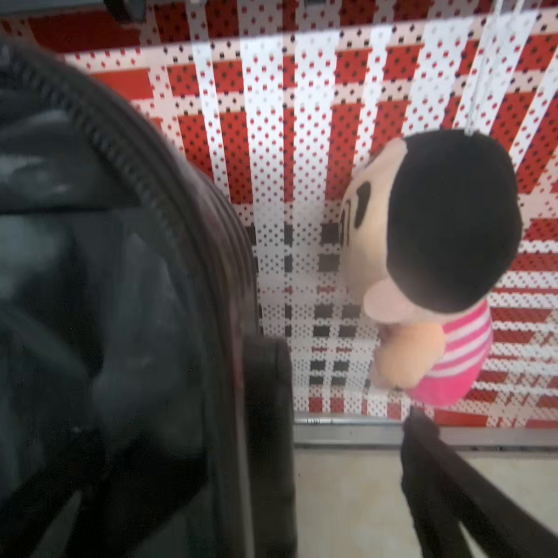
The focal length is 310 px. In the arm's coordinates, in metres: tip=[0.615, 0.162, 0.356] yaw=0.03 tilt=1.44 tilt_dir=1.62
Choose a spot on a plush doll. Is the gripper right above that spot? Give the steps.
Plush doll: pixel (442, 242)
Going straight down, the gripper lands: below the image
Error right in the image ≈ 0.100 m
Error up in the image ≈ 0.090 m
Image right, in the arm's axes = (cos(yaw), sin(yaw)) = (cos(0.03), sin(0.03)) = (1.000, 0.030)
Image up, in the arm's axes = (-sin(yaw), cos(yaw)) = (-0.030, 1.000)
Move = error right · image right + error up · image up = 0.100 · (1.000, 0.030) + 0.090 · (-0.030, 1.000) = (0.097, 0.093) m
Goal = tip + move = (0.615, 0.162) + (0.097, 0.093) = (0.712, 0.255) m
Distance to move = √(0.097² + 0.093²) = 0.134 m
Lined up (within 0.02 m)? 0.134 ≥ 0.02, so no
